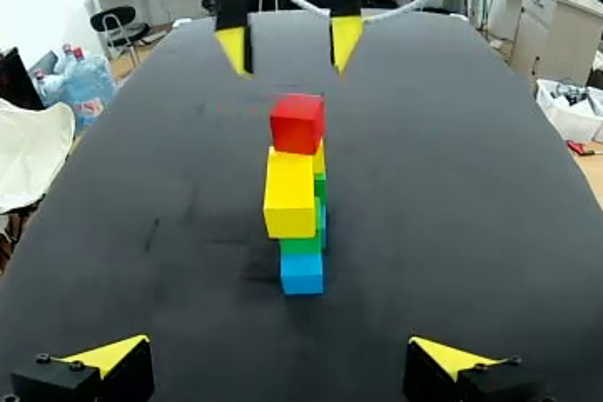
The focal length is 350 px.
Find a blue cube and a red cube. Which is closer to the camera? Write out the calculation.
Blue cube: at (299, 269), depth ≈ 25.1 cm
Red cube: at (296, 114), depth ≈ 22.4 cm
Depths: 22.4 < 25.1
Answer: red cube
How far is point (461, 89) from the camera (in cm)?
44.4
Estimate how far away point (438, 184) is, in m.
0.331
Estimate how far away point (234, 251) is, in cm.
30.5
